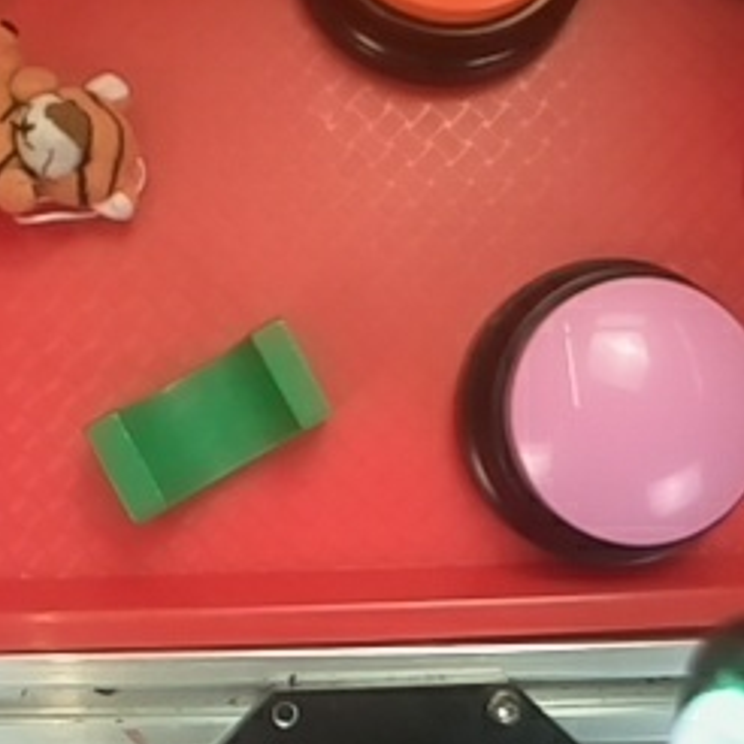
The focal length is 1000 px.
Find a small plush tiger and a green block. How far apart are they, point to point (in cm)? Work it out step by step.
Small plush tiger: at (31, 137), depth ≈ 25.9 cm
Green block: at (207, 418), depth ≈ 28.2 cm
Offset across the image ≈ 8.5 cm
Depth offset = 28.2 − 25.9 = 2.3 cm
Distance = √(offset across the image² + depth offset²) = √(8.5² + 2.3²) = 8.8 cm
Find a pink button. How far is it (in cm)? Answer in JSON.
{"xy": [630, 406], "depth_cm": 26.6}
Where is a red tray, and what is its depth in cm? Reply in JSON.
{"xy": [300, 558], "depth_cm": 29.3}
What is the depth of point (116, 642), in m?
0.28
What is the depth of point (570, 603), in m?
0.28
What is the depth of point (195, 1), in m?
0.30
